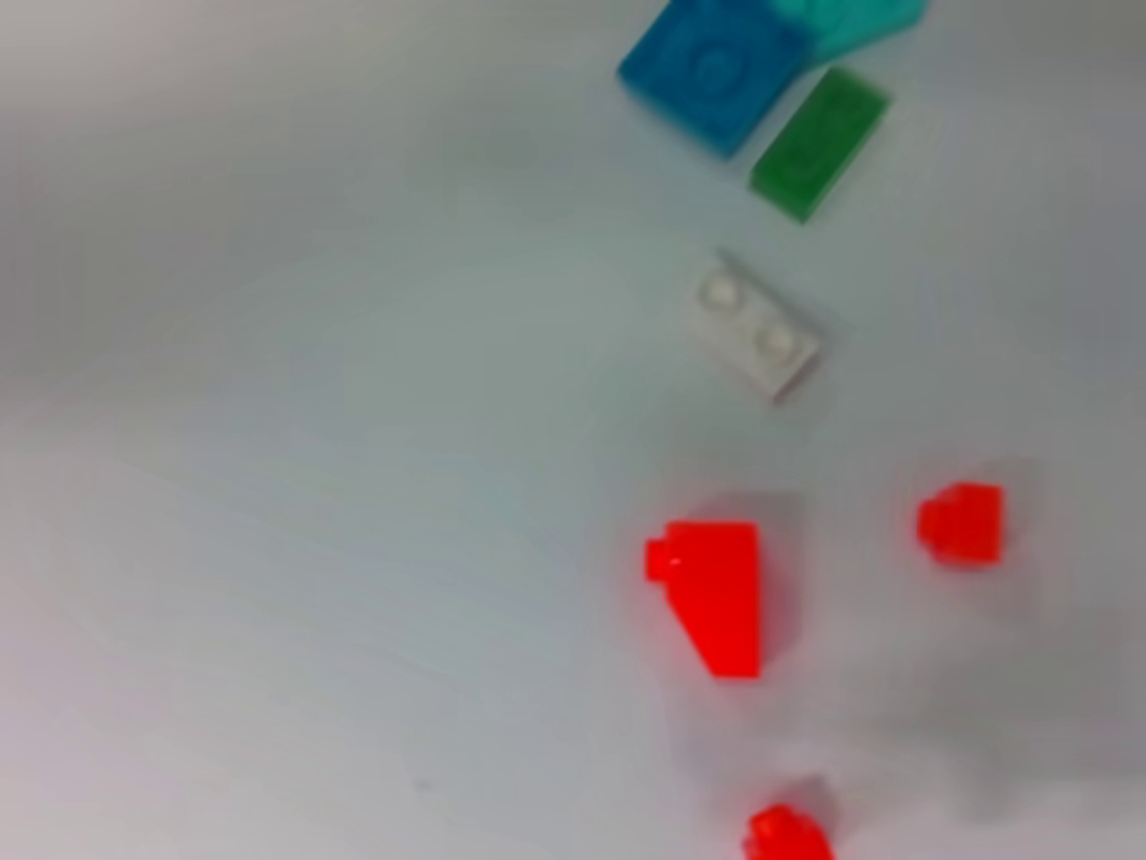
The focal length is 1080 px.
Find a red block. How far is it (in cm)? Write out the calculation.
Location: (706, 563)
Endpoints: (702, 523), (704, 661)
Apparent size = √((704 - 702)² + (661 - 523)²) = 138 px
Physical size ≈ 2.8 cm
Depth = focal length · physical size / apparent size = 1080 · 2.8 / 138 = 21.9 cm
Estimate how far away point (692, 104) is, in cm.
24.3
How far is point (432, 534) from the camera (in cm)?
23.9
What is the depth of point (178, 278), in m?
0.255
